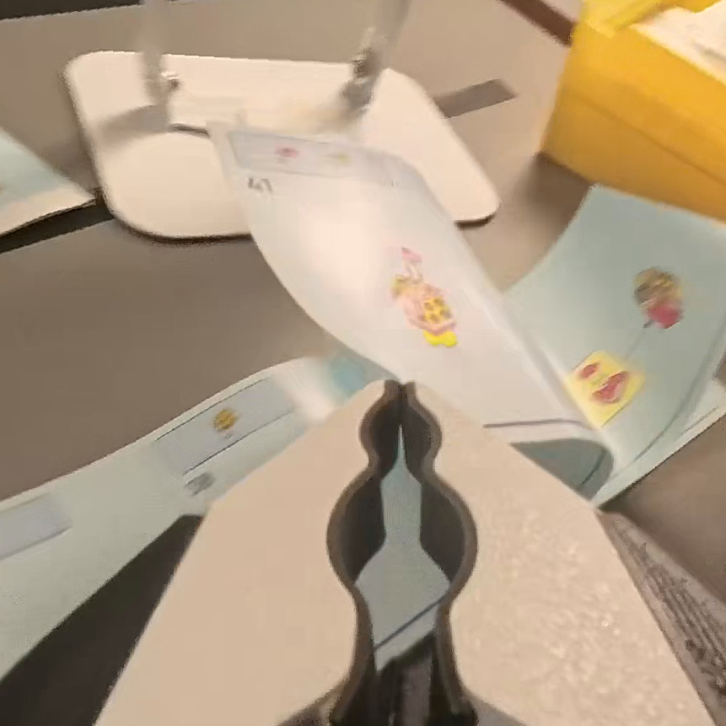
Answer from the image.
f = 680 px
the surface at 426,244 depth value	22.7 cm
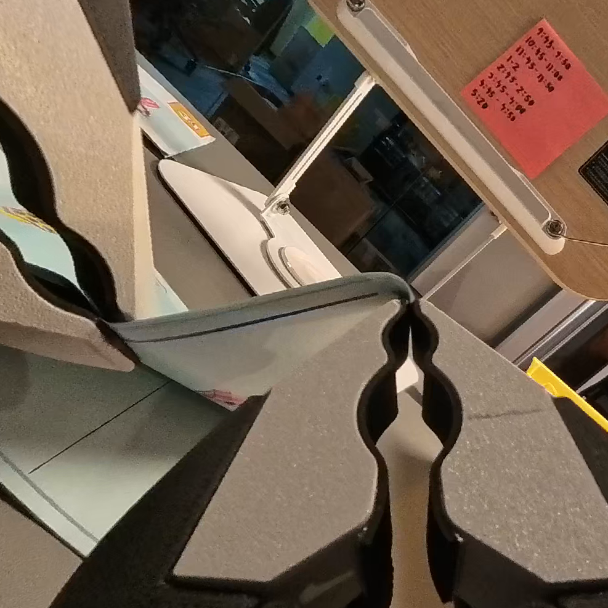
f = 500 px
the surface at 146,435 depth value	19.1 cm
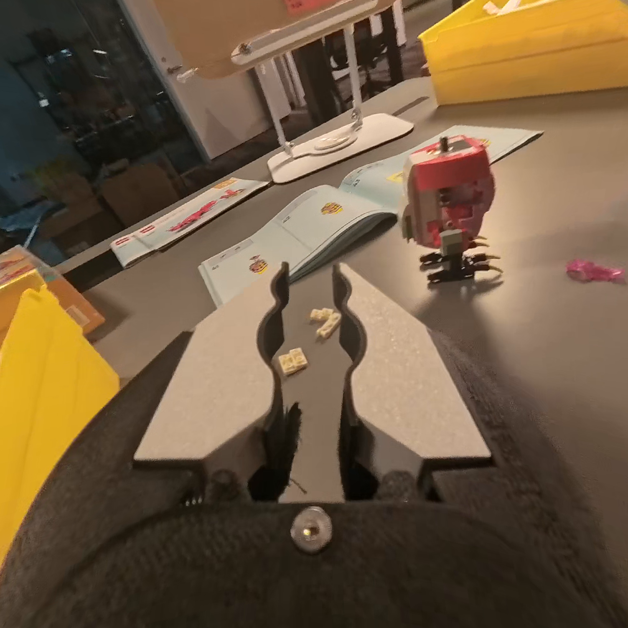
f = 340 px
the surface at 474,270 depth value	23.0 cm
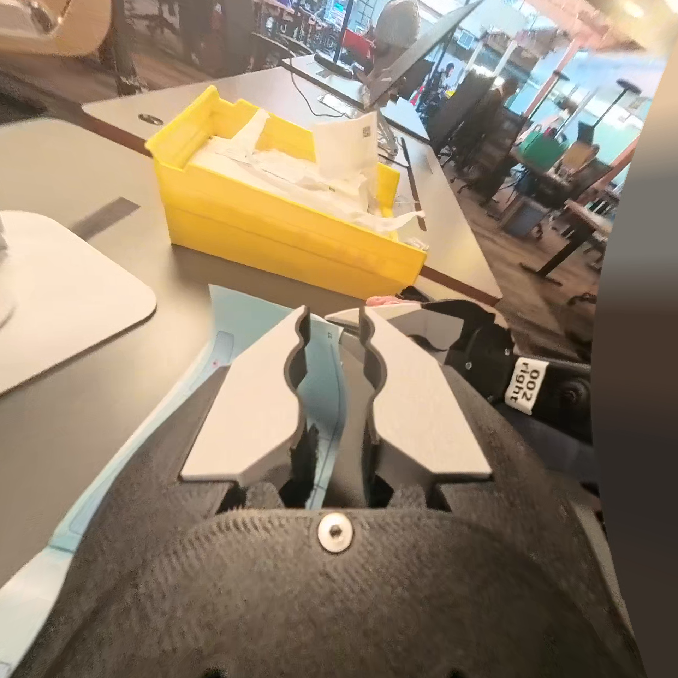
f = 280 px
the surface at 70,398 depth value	18.9 cm
